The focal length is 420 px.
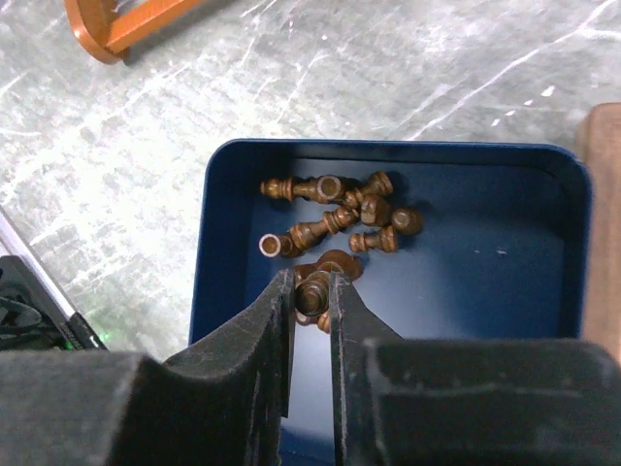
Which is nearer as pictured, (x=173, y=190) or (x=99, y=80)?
(x=173, y=190)

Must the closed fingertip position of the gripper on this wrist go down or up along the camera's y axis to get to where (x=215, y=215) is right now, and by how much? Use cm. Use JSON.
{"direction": "up", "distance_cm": 2.8}

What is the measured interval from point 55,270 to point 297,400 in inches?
8.88

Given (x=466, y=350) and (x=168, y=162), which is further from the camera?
(x=168, y=162)

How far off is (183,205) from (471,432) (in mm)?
293

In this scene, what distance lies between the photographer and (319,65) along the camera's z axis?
268 millimetres

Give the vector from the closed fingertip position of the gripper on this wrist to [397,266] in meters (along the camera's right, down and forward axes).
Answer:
(0.049, 0.001, 0.093)

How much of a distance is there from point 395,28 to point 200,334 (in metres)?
0.211

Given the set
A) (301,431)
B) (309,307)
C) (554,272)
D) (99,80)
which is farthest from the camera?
(99,80)

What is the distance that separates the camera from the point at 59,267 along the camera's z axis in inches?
13.58

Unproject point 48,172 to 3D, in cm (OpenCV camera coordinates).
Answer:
(-21.5, -5.0, 35.4)

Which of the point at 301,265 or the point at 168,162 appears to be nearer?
the point at 301,265

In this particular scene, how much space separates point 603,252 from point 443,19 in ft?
0.508

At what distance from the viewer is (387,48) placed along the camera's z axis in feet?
0.826

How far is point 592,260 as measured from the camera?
18.7cm

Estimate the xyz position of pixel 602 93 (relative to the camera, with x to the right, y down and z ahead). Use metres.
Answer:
(0.152, -0.072, 0.209)

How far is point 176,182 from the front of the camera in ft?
1.004

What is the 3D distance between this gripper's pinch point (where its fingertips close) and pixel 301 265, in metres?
0.113

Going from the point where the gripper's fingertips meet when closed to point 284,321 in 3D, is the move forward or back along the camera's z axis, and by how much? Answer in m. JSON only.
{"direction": "back", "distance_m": 0.037}

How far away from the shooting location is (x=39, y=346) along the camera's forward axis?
12.43 inches

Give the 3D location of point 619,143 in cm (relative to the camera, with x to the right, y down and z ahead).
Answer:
(14.2, -4.1, 18.5)

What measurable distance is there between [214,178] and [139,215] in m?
0.115

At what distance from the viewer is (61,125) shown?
1.148 feet

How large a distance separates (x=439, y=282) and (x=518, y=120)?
3.88 inches

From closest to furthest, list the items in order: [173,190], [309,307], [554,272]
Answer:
[309,307] < [554,272] < [173,190]

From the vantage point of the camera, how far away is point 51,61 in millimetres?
357

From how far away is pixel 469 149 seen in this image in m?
0.186
